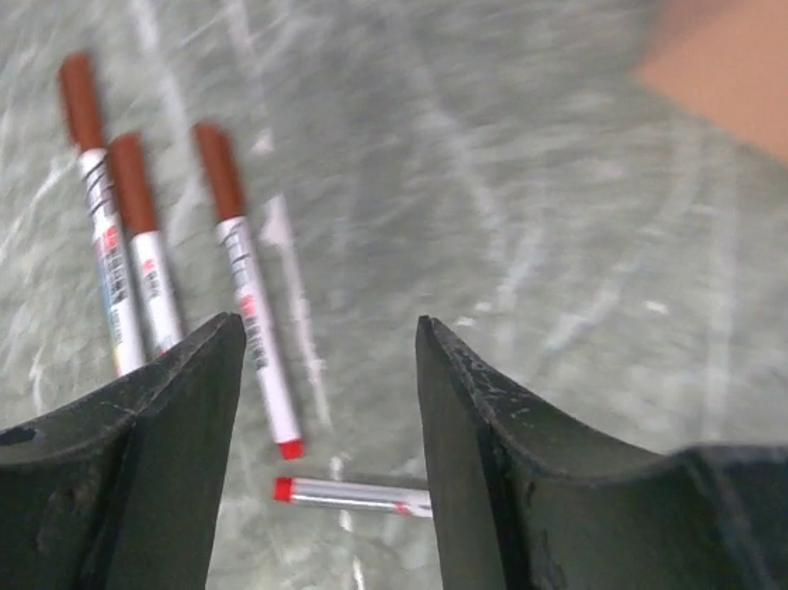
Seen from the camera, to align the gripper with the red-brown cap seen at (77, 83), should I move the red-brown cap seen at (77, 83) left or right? right
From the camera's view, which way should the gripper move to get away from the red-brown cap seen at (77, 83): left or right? right
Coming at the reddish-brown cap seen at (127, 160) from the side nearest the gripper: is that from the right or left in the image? right
